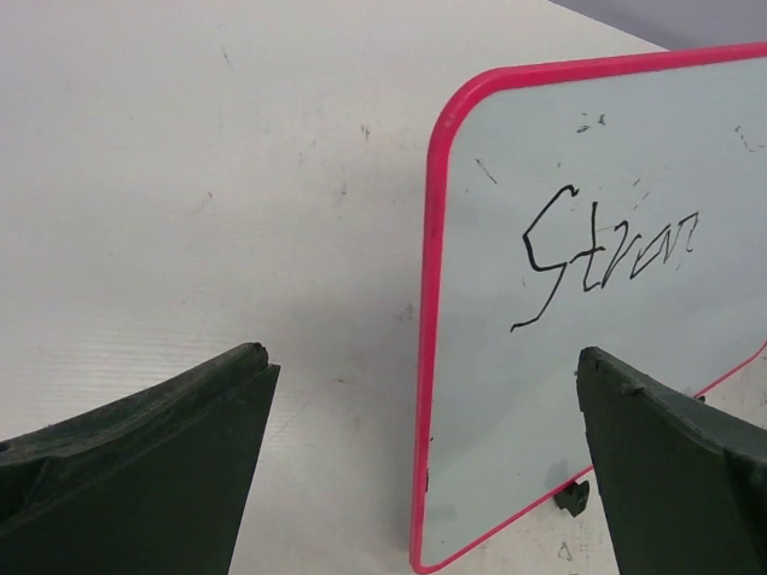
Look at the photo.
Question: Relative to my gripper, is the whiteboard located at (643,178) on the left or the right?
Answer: right

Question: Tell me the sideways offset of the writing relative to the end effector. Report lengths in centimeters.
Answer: 12.4 to the right

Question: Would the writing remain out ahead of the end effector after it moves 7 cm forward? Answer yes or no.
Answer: Yes

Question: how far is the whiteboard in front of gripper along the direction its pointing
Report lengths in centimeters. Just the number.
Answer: 11.2

